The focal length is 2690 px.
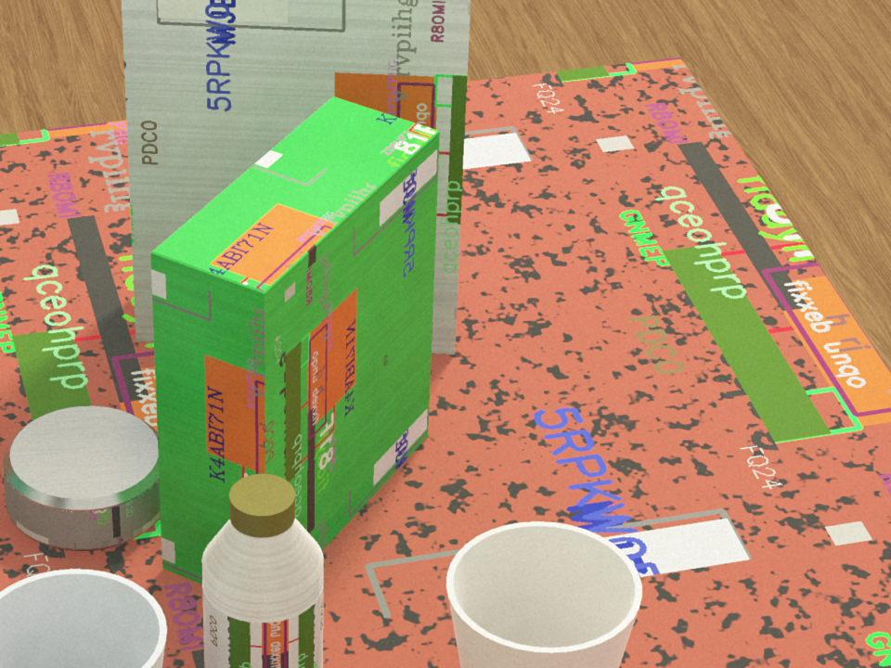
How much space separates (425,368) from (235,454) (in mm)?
167

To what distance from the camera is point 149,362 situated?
151.9 cm

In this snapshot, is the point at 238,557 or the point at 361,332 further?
the point at 361,332

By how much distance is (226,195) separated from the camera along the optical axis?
1.301m

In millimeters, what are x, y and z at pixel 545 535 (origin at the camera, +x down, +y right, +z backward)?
(97, 48, -1290)

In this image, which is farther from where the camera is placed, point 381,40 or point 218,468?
point 381,40

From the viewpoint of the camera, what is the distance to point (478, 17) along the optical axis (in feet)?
11.840

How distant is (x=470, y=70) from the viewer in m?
3.495

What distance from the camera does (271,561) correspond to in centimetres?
122.5

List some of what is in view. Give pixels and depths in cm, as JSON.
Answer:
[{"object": "bottle", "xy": [263, 583], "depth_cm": 122.5}, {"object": "box", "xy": [297, 327], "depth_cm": 128.1}]

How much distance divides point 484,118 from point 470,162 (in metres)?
0.055

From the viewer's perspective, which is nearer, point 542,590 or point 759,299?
point 542,590

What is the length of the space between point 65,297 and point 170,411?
276 millimetres

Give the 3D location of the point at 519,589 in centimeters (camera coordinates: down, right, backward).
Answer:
(12.4, 3.6, -130.2)

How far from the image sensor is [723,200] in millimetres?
1673

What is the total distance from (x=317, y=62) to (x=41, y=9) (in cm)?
223.3

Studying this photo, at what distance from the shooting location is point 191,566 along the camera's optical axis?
1.365 m

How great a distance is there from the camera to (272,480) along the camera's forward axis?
1.234 m
